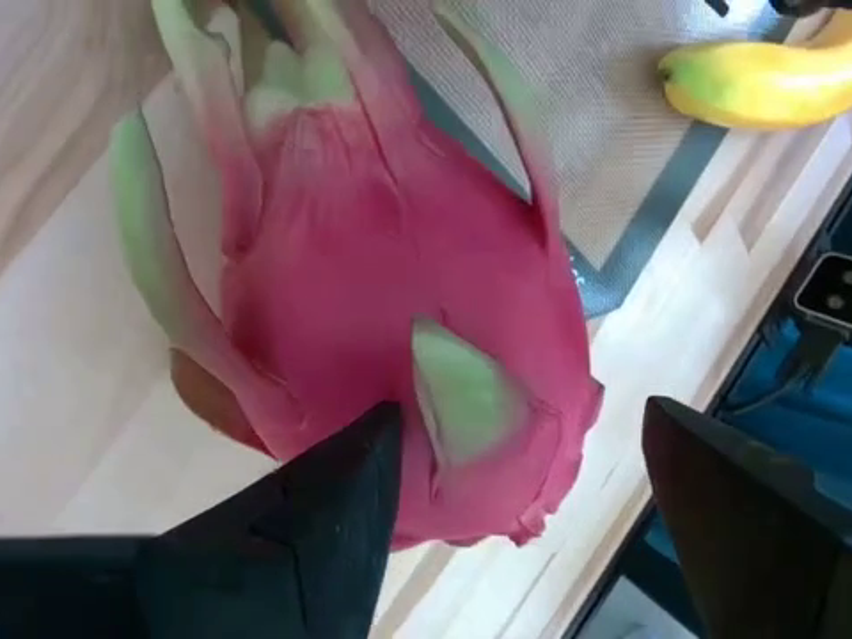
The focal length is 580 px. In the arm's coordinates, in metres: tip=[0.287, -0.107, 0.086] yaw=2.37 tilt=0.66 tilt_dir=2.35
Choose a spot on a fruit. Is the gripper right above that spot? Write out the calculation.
Fruit: pixel (393, 320)
Where the gripper would land: (478, 399)
Error right in the image ≈ -0.012 m
Error up in the image ≈ 0.016 m
Image right, in the arm's axes = (cos(yaw), sin(yaw)) = (cos(2.37), sin(2.37)) = (-0.717, 0.697)
Image up, in the arm's axes = (-sin(yaw), cos(yaw)) = (-0.697, -0.717)
Move = error right × image right + error up × image up = -0.012 × (-0.717, 0.697) + 0.016 × (-0.697, -0.717) = (-0.003, -0.020) m
Goal = tip + move = (0.287, -0.107) + (-0.003, -0.020) = (0.284, -0.127) m
Length of the move = √((-0.003)² + (-0.020)²) = 0.02022 m
Lined up (within 0.02 m)? 0.02022 ≥ 0.02, so no
